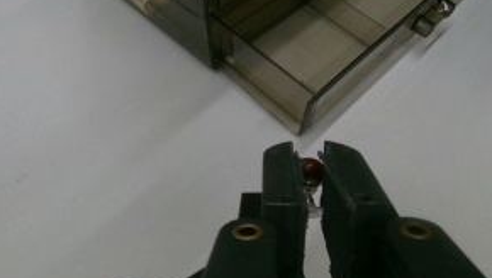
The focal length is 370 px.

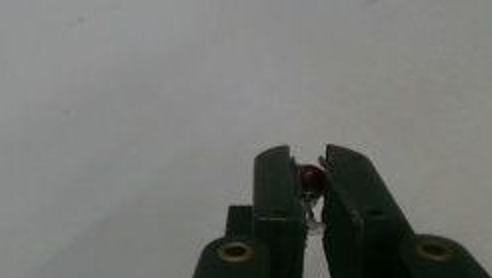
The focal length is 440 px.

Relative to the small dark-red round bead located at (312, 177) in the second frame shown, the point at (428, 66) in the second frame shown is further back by 5 inches.
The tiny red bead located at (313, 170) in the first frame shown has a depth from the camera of 4 inches.
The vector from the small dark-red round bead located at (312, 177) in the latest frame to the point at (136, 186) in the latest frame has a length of 4 inches.
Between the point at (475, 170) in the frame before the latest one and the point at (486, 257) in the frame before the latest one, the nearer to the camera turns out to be the point at (486, 257) in the frame before the latest one.
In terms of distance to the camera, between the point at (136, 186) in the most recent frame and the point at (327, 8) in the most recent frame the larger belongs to the point at (327, 8) in the most recent frame.
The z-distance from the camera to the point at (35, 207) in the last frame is 6 inches.
